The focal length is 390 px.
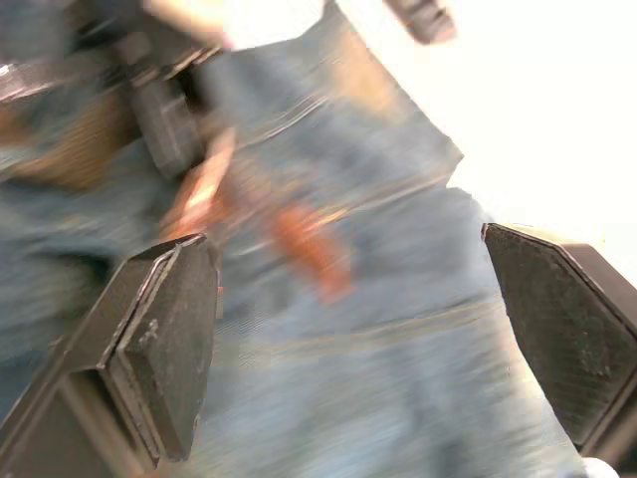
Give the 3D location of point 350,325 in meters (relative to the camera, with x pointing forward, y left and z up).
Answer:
(0.220, -0.018, -0.050)

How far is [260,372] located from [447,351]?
0.113m

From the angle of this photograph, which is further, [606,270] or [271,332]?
[271,332]

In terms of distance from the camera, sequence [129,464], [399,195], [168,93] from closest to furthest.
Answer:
[129,464] → [168,93] → [399,195]

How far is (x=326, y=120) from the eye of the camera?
291 millimetres

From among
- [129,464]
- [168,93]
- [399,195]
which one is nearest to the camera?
[129,464]

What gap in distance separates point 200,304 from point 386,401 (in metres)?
0.153

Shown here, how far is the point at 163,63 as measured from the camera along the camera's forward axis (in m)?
0.140

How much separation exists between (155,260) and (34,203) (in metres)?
0.132

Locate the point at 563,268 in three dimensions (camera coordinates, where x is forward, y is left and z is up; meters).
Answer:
(0.072, -0.046, -0.006)

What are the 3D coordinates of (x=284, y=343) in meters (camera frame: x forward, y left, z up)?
(0.197, 0.018, -0.054)

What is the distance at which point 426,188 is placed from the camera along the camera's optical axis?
284mm

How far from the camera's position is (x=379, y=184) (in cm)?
27.7

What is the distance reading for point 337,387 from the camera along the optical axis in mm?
199

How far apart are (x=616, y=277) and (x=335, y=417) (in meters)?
0.155

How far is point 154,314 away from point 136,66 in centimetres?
11.3

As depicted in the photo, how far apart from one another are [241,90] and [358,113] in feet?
0.319

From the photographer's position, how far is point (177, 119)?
0.153 m

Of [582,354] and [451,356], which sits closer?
[582,354]

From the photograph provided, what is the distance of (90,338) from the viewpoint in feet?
0.197

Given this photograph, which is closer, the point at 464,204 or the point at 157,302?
the point at 157,302

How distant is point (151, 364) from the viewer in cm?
6.2

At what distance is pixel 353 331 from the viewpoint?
0.717 ft
